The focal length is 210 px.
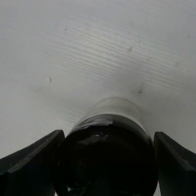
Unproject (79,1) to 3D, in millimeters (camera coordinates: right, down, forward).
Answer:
(-17, -95, 213)

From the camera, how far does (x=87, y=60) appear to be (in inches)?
8.61

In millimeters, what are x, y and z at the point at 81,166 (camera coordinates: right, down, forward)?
(-9, 36, 107)

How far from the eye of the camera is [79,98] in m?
0.224

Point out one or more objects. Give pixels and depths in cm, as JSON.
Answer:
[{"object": "tabletop", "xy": [162, 34], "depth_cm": 20.8}, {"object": "black-capped shaker", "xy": [106, 172], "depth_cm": 10.2}]

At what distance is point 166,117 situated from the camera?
216mm

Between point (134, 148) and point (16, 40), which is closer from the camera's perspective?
point (134, 148)

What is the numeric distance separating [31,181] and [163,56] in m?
0.172

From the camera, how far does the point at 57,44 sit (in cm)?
22.0

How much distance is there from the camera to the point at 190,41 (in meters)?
0.205

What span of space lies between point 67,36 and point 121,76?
0.226 feet

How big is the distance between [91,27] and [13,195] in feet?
0.579

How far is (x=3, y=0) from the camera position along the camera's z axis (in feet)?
0.727

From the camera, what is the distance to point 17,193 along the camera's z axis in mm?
78

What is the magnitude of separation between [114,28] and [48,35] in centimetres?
6.8

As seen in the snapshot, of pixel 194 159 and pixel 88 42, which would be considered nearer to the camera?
pixel 194 159

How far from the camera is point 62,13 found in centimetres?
21.6

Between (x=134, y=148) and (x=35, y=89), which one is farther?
(x=35, y=89)
